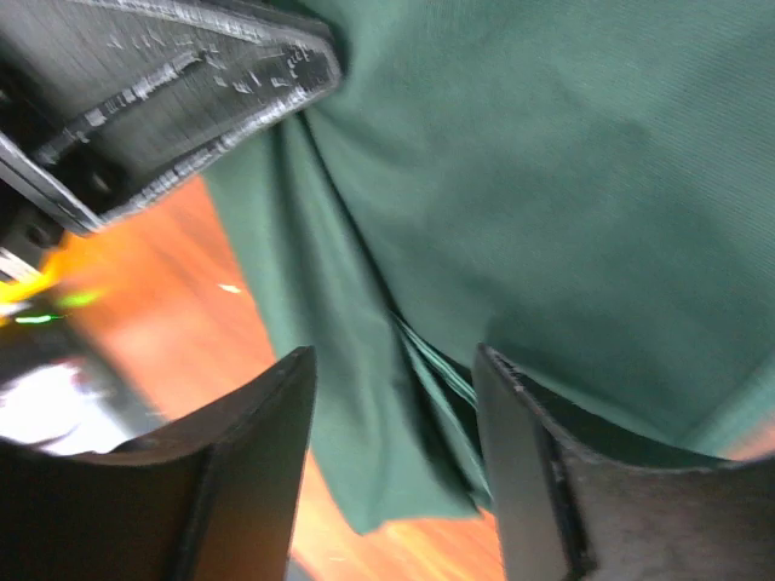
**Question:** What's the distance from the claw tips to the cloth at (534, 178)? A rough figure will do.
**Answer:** 3 in

